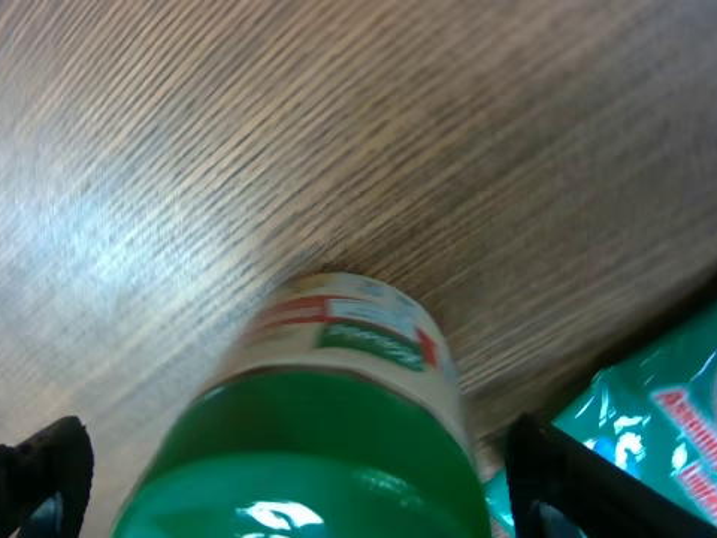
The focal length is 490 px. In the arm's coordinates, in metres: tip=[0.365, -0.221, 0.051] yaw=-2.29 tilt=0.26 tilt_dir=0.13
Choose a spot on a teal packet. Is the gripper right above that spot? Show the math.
Teal packet: at (674, 413)
Where the gripper would land: (337, 324)
Error right in the picture ≈ 0.093 m
Error up in the picture ≈ -0.013 m
Picture right, in the arm's axes = (cos(yaw), sin(yaw)) = (cos(-2.29), sin(-2.29)) = (-0.659, -0.752)
Picture up, in the arm's axes = (-sin(yaw), cos(yaw)) = (0.752, -0.659)
Move = error right × picture right + error up × picture up = 0.093 × (-0.659, -0.752) + (-0.013) × (0.752, -0.659) = (-0.071, -0.061) m
Goal = tip + move = (0.365, -0.221) + (-0.071, -0.061) = (0.294, -0.282) m
Distance to move = √((-0.071)² + (-0.061)²) = 0.094 m
Lined up (within 0.02 m)? 0.094 ≥ 0.02, so no
